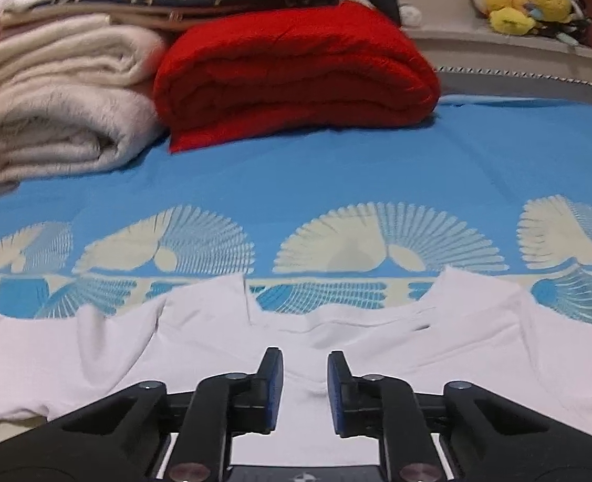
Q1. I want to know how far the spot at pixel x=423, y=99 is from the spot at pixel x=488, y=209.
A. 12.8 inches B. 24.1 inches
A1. A

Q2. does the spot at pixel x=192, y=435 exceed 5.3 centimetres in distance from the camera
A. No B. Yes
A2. B

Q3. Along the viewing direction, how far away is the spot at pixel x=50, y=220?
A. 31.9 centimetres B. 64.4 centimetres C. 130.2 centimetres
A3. B

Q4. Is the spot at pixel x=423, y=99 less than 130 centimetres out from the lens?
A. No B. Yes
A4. B

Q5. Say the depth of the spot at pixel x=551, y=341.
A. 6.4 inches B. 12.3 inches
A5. B

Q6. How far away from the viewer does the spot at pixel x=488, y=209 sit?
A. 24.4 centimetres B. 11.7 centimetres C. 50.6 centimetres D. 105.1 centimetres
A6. C

